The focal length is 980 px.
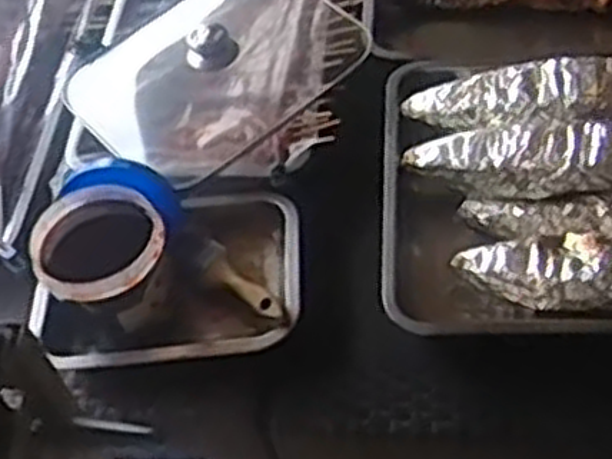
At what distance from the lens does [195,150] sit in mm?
1083

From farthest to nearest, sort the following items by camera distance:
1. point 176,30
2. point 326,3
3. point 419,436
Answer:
point 176,30, point 326,3, point 419,436

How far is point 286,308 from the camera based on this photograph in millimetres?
951

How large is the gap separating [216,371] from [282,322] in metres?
0.079

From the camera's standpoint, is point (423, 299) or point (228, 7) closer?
point (423, 299)

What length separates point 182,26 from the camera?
1.274m

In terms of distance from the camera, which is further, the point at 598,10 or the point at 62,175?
the point at 598,10

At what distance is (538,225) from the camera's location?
98.1 cm

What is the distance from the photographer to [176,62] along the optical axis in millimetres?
1128

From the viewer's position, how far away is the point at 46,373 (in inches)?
32.48

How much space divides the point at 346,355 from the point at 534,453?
0.655ft

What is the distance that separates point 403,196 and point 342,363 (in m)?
0.219

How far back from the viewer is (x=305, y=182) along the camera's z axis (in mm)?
1026

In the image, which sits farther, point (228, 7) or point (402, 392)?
point (228, 7)

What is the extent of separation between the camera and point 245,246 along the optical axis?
103.8 cm

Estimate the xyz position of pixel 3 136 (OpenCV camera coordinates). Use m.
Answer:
(-0.333, -0.103, 1.107)

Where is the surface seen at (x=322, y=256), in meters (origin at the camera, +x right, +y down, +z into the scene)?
(0.017, 0.027, 0.996)

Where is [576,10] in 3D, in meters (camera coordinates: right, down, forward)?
(0.341, -0.275, 1.207)

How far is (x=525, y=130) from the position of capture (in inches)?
38.99

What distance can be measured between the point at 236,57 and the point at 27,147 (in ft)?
0.850

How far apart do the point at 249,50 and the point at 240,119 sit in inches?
4.43

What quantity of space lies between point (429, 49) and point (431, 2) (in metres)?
0.061

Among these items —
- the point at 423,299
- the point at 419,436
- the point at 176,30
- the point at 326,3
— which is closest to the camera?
the point at 419,436
